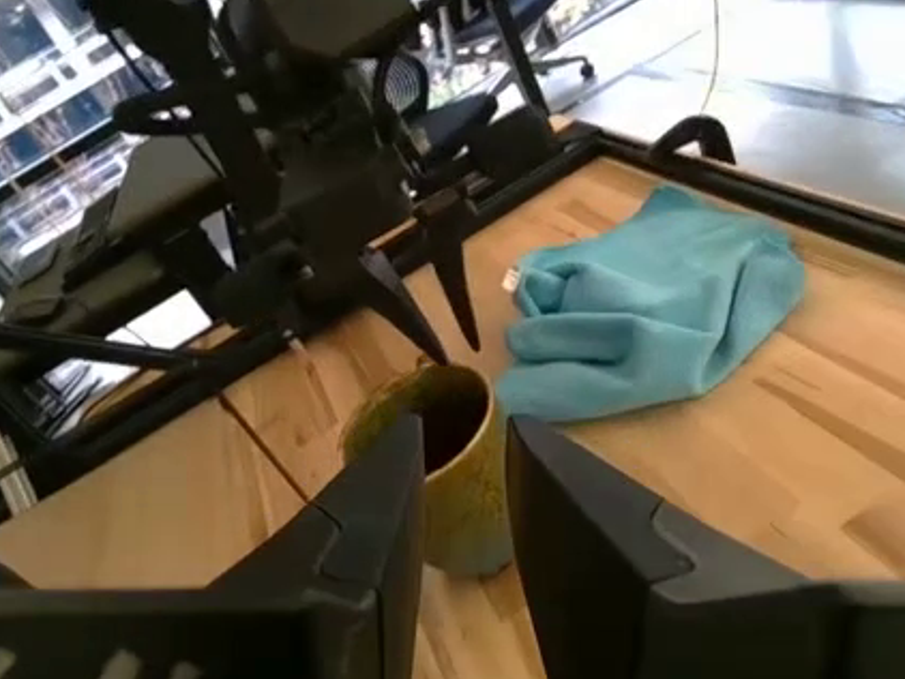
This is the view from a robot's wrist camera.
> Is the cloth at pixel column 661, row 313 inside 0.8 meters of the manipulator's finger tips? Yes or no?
yes
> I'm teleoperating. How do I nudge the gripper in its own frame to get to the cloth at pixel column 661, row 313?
0.173 meters right, 0.114 meters down, 0.379 meters forward
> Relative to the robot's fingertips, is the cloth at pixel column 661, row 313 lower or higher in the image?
higher
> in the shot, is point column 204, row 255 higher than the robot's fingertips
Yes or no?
yes
